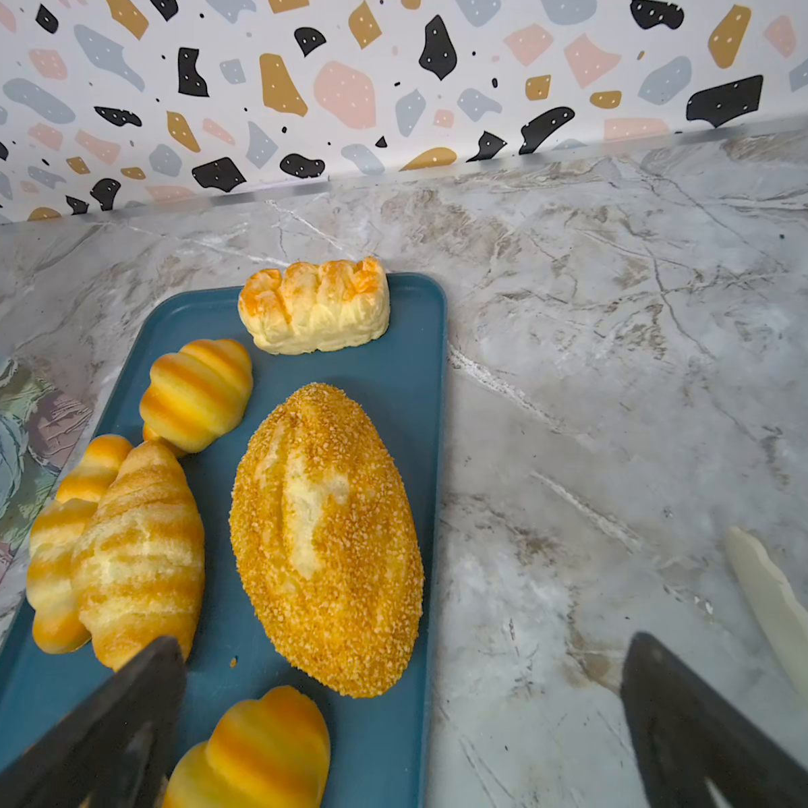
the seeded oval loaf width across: 9.4 centimeters
